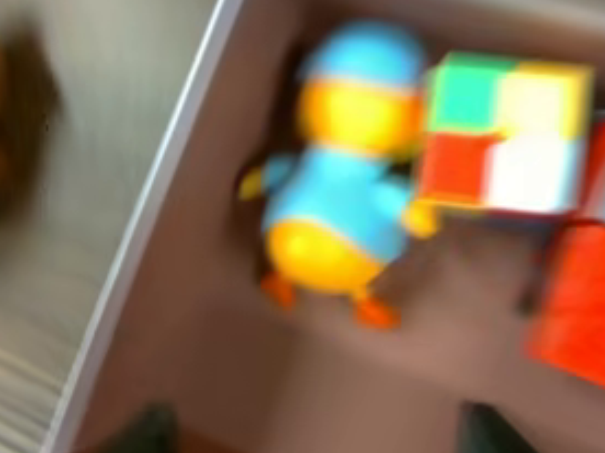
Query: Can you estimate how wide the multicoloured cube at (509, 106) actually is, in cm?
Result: 5.3
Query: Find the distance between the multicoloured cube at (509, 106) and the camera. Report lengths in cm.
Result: 24.9
